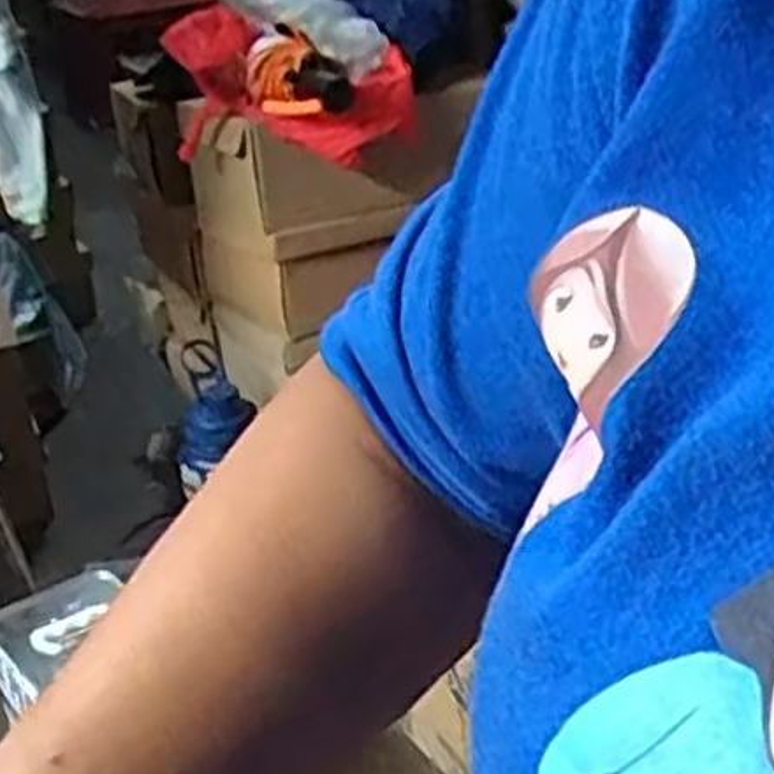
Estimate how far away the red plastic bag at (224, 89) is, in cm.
106.5
